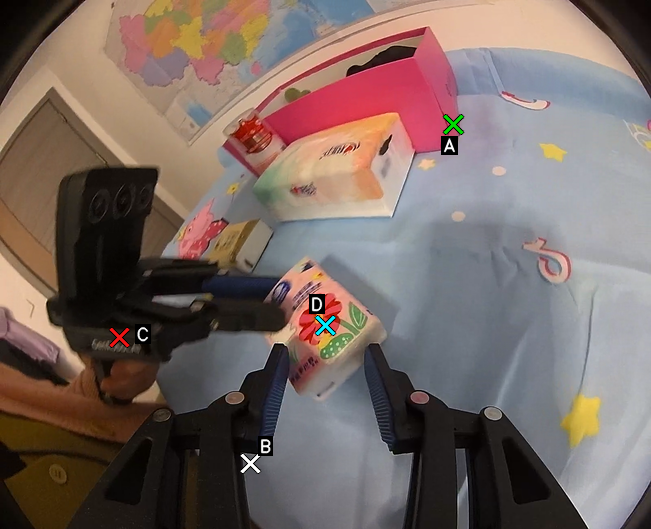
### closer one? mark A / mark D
Mark D.

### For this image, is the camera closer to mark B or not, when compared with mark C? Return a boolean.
False

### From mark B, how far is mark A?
Roughly 316 mm.

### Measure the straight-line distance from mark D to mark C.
Roughly 103 mm.

